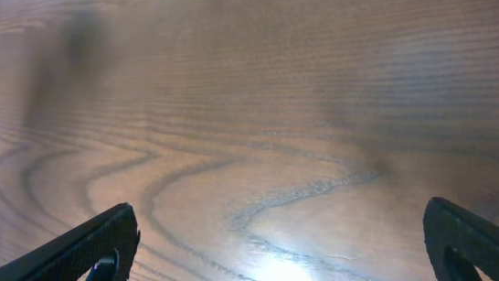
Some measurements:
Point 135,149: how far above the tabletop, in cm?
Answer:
around 0.0 cm
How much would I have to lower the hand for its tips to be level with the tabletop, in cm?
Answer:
around 10.4 cm
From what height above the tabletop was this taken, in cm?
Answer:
around 19.5 cm
